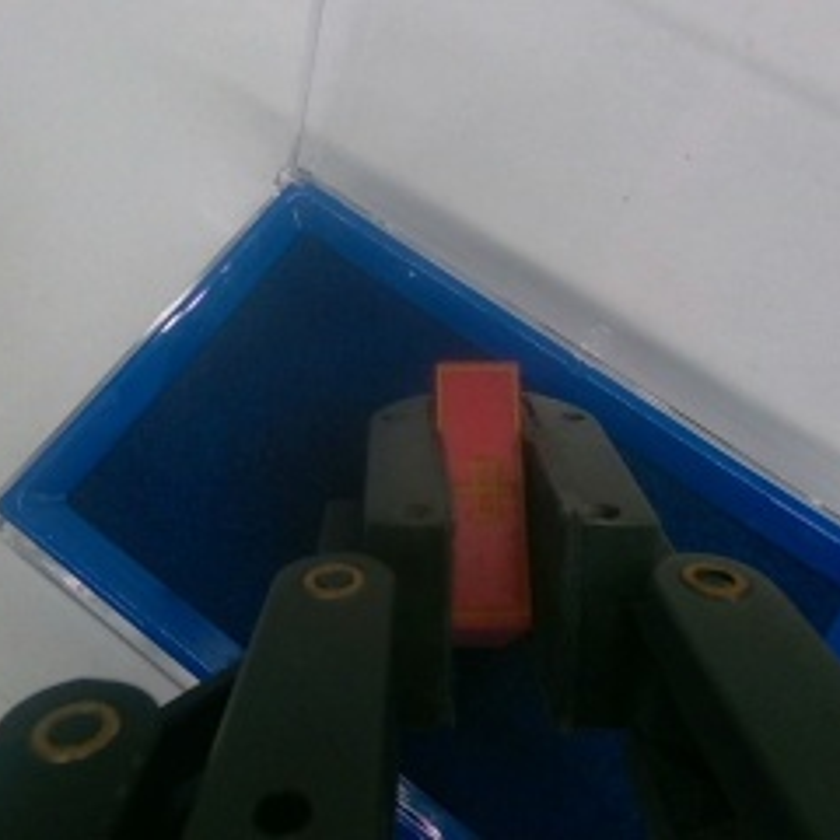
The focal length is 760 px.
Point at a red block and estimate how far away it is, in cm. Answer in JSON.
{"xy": [477, 390], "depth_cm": 10.4}
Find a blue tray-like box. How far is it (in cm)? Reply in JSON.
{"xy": [166, 502], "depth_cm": 12.9}
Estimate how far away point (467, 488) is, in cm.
9.5
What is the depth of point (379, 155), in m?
0.170
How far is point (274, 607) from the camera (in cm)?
6.8
